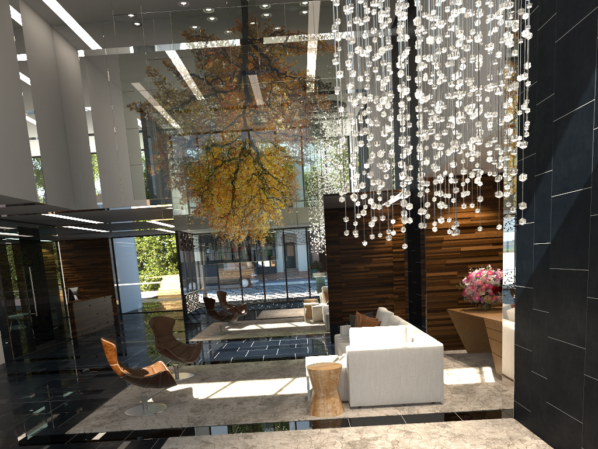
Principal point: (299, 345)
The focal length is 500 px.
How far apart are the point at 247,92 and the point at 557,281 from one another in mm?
6218

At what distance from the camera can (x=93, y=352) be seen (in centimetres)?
1052

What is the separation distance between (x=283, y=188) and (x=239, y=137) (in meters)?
1.08

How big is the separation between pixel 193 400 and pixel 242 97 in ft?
16.6

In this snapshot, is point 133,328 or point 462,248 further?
point 133,328

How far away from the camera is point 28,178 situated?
307 inches

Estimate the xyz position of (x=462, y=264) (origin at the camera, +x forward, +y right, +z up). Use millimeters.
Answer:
(8155, 2643, 1311)

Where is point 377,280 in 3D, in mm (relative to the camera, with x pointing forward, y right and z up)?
(12465, 1944, 1614)

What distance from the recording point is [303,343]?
32.1 ft

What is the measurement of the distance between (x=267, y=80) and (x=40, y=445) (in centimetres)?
644

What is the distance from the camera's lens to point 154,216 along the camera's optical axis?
37.7 ft

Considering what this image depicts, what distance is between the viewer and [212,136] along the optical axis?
826cm

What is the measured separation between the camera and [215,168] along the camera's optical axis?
835 cm

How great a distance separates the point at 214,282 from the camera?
9.59 meters

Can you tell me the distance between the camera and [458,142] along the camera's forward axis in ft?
9.26

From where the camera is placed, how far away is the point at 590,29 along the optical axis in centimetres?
332

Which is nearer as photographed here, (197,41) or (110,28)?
(197,41)

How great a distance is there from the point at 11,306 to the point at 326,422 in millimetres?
8083

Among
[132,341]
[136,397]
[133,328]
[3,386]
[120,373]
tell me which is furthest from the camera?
[133,328]

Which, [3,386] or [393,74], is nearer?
[3,386]

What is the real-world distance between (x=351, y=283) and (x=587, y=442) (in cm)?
914

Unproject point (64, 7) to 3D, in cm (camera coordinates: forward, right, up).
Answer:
(824, -384, 553)

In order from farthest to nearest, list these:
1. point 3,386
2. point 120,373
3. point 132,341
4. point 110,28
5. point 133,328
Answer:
point 133,328
point 132,341
point 110,28
point 3,386
point 120,373
